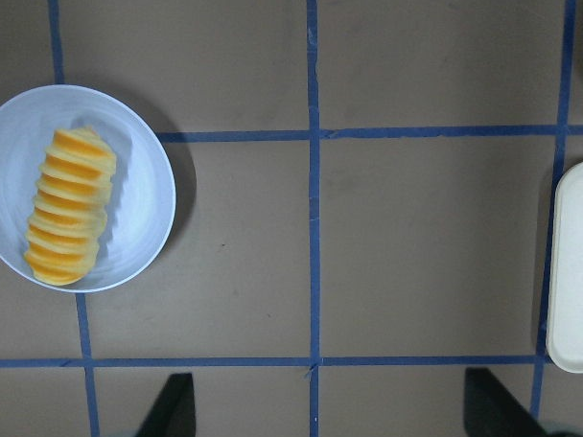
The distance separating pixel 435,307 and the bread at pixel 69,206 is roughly 372 millimetres.
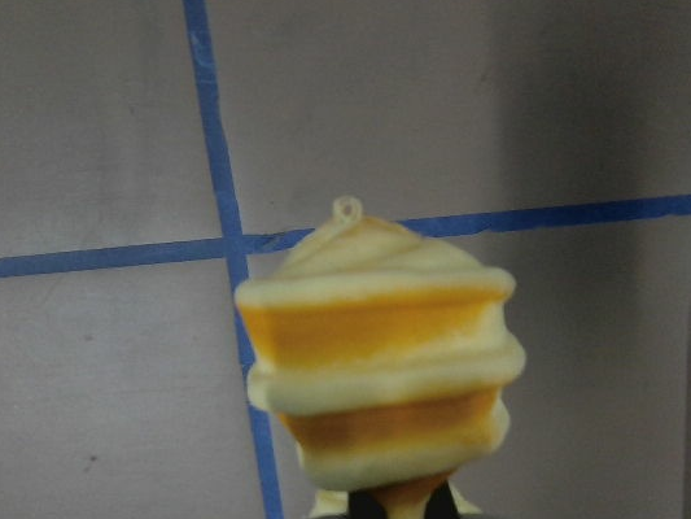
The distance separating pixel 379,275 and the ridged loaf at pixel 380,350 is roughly 15 millimetres.
